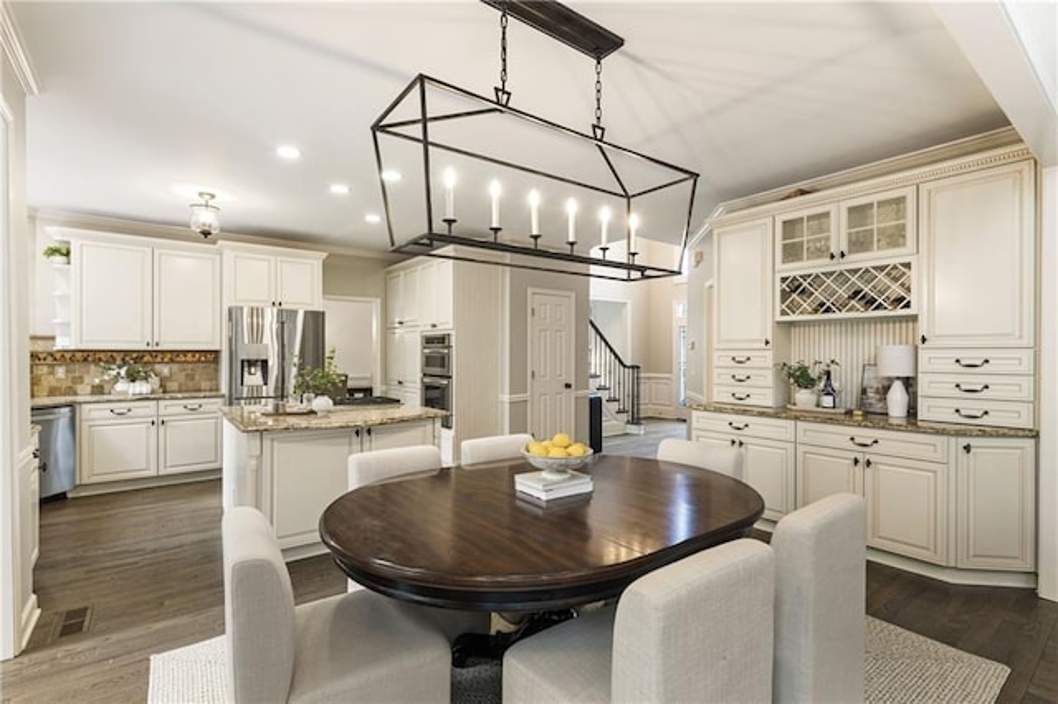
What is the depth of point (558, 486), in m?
2.01
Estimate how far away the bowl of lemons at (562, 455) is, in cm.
203.7
